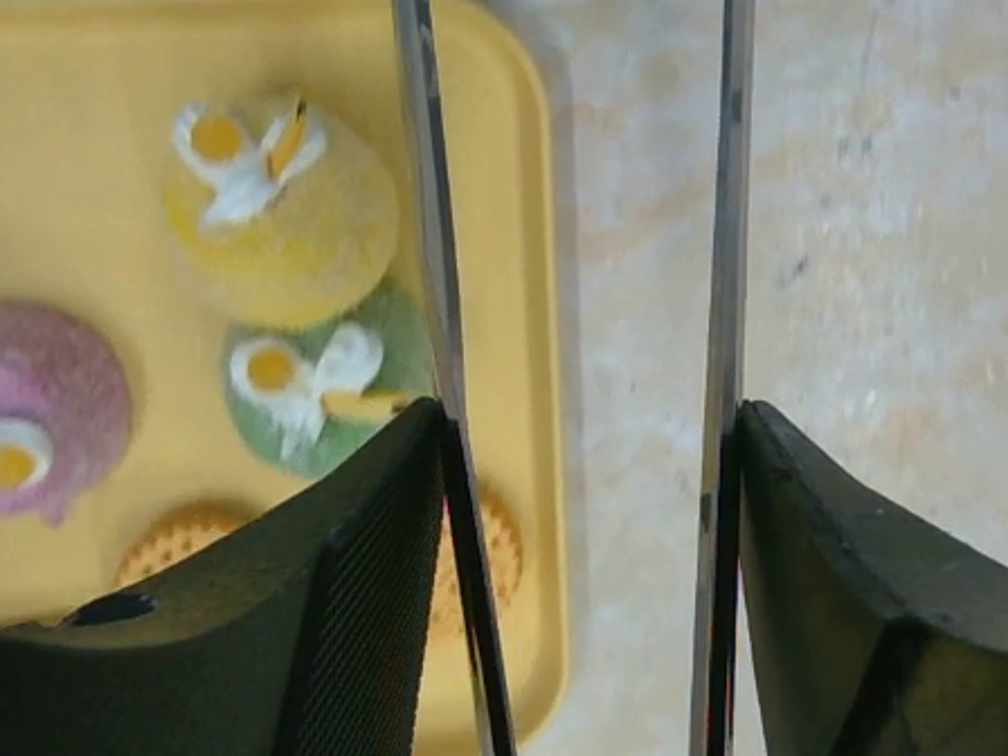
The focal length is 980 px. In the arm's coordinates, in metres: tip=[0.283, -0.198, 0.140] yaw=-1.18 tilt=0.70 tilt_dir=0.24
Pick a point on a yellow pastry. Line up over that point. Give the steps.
Yellow pastry: at (277, 210)
Spot straight below the gripper: (533, 294)
Gap right in the picture: about -0.059 m
Gap up in the picture: about 0.028 m
Picture right, in the arm's axes = (cos(yaw), sin(yaw)) = (cos(-1.18), sin(-1.18)) = (0.381, -0.925)
Picture up, in the arm's axes = (-sin(yaw), cos(yaw)) = (0.925, 0.381)
Move = gap right * picture right + gap up * picture up = -0.059 * (0.381, -0.925) + 0.028 * (0.925, 0.381) = (0.003, 0.065) m
Goal = tip + move = (0.283, -0.198) + (0.003, 0.065) = (0.286, -0.133) m
Length of the move = sqrt(0.003^2 + 0.065^2) = 0.065 m
Lined up to begin with (within 0.02 m)? 0.065 >= 0.02, so no
